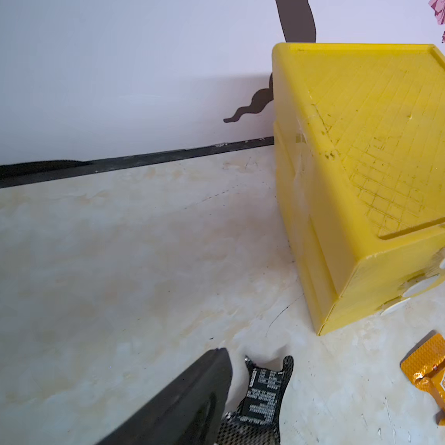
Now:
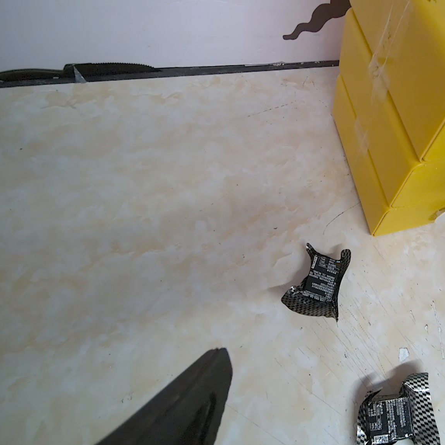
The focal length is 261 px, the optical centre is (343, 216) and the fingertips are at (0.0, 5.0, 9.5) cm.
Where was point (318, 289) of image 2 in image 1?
[256, 412]
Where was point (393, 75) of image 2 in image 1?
[310, 205]
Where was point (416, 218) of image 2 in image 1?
[361, 313]
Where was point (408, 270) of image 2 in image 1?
[358, 364]
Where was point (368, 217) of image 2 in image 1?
[312, 315]
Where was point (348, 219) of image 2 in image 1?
[293, 315]
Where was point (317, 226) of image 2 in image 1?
[259, 328]
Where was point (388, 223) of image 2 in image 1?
[331, 322]
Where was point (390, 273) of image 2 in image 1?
[339, 372]
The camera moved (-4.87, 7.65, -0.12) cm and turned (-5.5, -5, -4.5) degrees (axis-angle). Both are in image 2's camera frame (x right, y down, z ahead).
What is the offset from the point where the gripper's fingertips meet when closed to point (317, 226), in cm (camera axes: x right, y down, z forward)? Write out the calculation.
Same point in image 1: (259, 328)
Lens distortion: small, but non-square pixels can throw off triangulation
Depth by eye: about 33.5 cm
Right of the camera = (x - centre x) * depth / focal length = (317 - 343) * 33.5 / 261 = -3.3 cm
Down from the camera = (y - centre y) * depth / focal length = (226 - 216) * 33.5 / 261 = 1.3 cm
From the fingertips = (right, down, depth) - fingertips = (-3.3, 1.3, 33.5) - (0.0, 5.0, 9.5) = (-3.3, -3.7, 24.0) cm
Between the fingers? no
